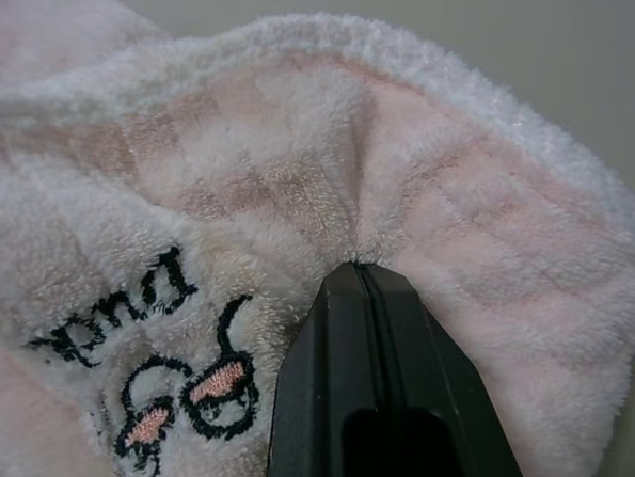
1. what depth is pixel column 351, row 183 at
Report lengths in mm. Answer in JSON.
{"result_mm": 94}
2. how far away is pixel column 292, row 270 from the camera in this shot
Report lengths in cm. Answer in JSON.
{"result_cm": 8.8}
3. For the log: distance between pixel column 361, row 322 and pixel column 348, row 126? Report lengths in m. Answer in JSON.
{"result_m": 0.045}
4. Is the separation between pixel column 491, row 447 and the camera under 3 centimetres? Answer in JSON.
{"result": false}
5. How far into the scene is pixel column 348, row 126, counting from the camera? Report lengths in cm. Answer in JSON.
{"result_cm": 9.3}
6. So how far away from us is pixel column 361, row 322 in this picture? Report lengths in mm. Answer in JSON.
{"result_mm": 70}
